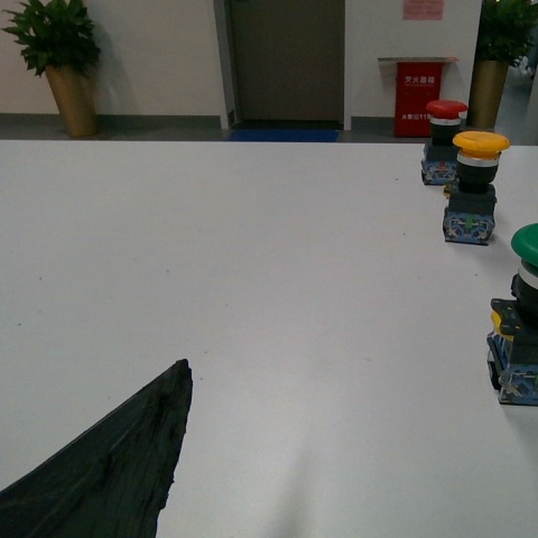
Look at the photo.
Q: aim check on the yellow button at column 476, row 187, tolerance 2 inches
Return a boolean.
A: false
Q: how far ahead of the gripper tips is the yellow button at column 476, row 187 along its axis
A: 231 millimeters
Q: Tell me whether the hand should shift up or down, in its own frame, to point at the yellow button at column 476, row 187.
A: down
